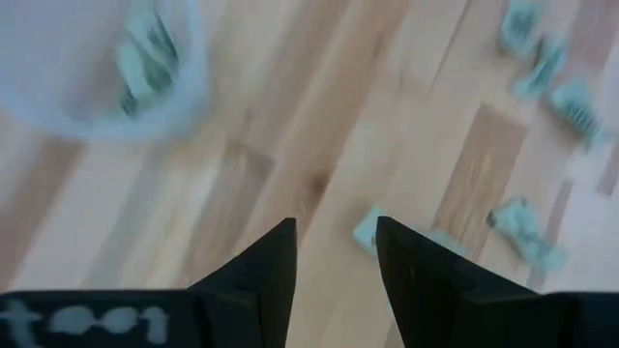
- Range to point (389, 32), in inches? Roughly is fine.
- 10 in
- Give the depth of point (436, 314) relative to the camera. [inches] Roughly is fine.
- 3 in
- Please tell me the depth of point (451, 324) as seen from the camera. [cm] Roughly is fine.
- 6 cm
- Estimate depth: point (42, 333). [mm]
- 35 mm
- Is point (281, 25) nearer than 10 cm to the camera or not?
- nope
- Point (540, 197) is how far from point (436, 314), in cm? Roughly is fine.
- 25 cm
